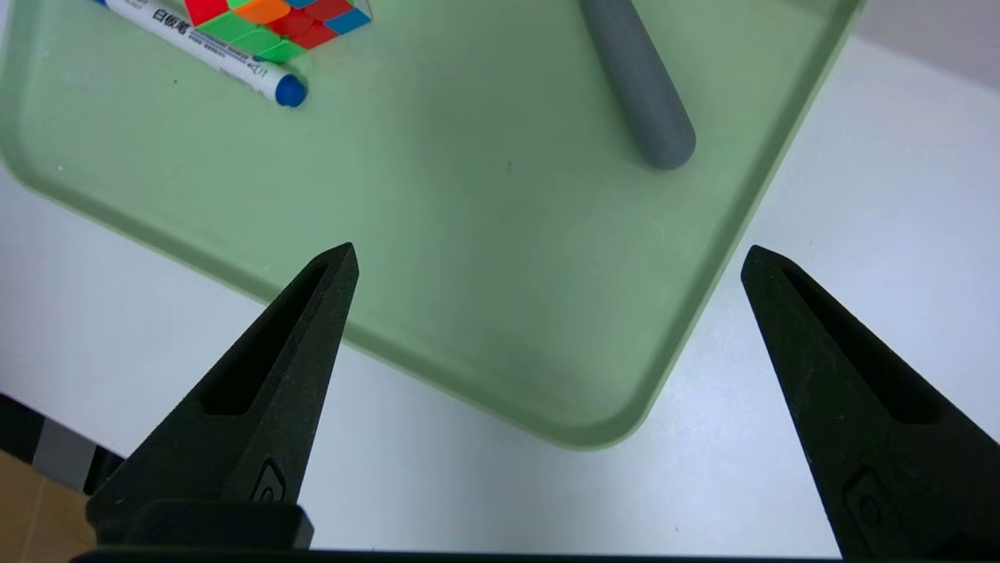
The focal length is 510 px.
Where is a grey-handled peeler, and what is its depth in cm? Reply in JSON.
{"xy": [661, 126], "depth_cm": 21.3}
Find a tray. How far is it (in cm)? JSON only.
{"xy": [453, 159], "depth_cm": 24.8}
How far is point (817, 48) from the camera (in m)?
0.216
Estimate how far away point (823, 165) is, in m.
0.224
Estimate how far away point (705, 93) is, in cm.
22.6
